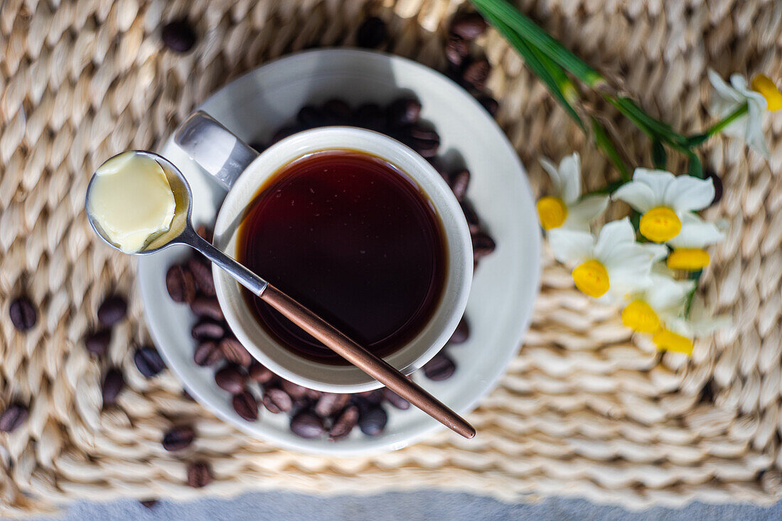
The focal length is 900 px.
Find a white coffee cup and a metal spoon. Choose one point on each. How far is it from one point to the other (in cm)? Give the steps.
White coffee cup: at (242, 192), depth ≈ 28.2 cm
Metal spoon: at (283, 301), depth ≈ 27.8 cm
Difference in the image plane ≈ 3.6 cm
Depth difference = 28.2 - 27.8 = 0.4 cm
Distance = √(difference in the image plane² + depth difference²) = √(3.6² + 0.4²) = 3.6 cm
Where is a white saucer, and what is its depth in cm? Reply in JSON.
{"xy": [485, 193], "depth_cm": 31.4}
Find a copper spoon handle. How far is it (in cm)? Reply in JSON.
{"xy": [366, 360], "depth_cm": 27.3}
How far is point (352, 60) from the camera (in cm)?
30.8
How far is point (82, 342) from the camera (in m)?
0.336
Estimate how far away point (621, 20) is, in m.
0.340
